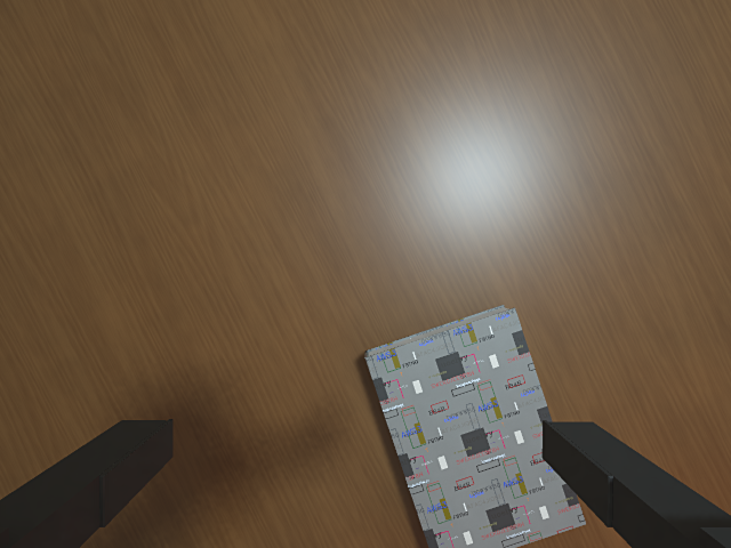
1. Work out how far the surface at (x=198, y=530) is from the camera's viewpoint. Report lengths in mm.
397
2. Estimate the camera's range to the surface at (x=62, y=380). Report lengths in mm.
394
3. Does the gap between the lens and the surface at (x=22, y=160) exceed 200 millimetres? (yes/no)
Yes.
